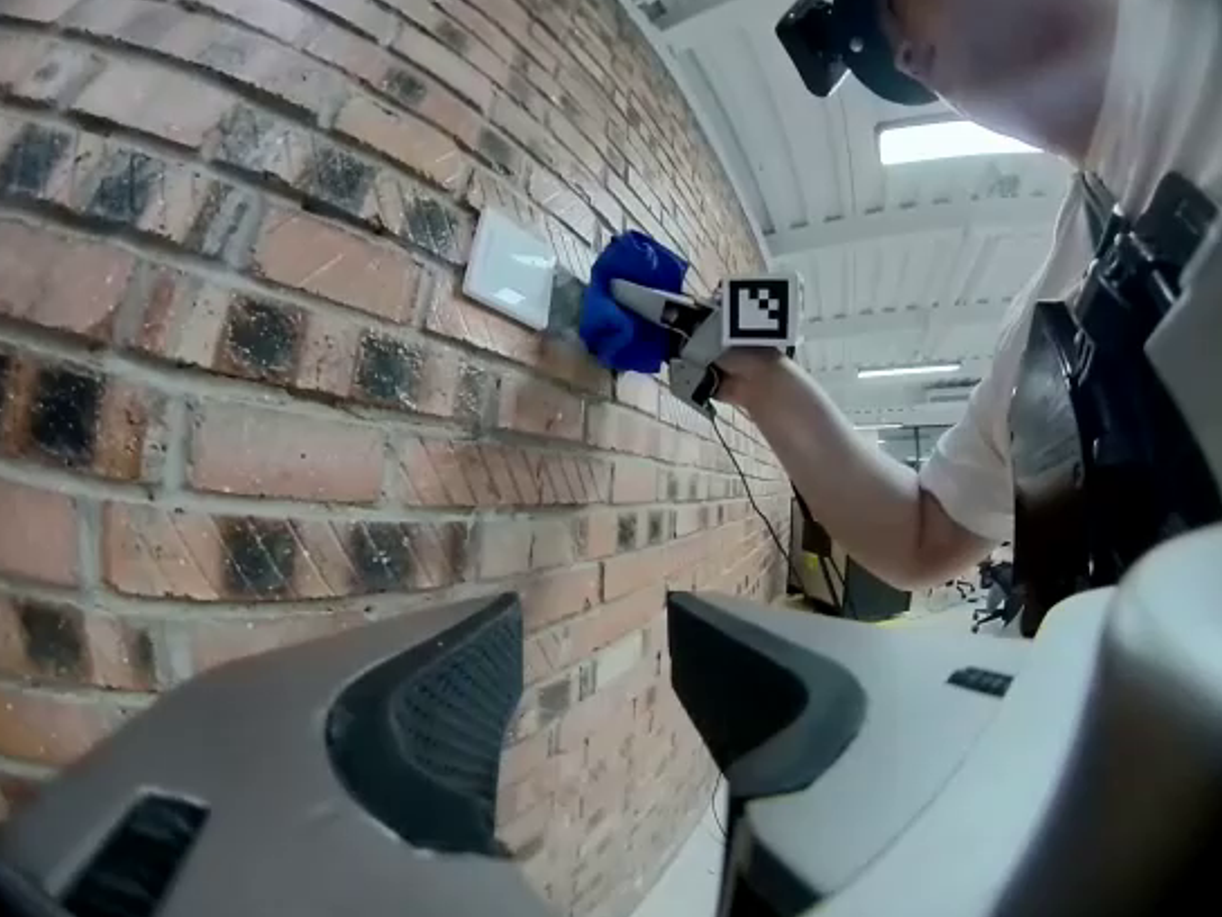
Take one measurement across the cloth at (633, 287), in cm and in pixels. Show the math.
Physical span ≈ 14.9 cm
Edge pixels: (614, 369), (646, 236)
Apparent span = √((646 - 614)² + (369 - 236)²) = 137 px
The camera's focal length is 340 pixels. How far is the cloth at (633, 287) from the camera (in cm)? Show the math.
Depth = focal length · physical span / apparent span = 340 · 14.9 / 137 = 37.0 cm
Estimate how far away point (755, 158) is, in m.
1.49
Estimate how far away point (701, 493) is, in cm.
65.2
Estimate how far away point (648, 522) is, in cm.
47.5
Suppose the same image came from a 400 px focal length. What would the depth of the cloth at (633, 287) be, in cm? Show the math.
Depth = focal length · physical span / apparent span = 400 · 14.9 / 137 = 43.5 cm
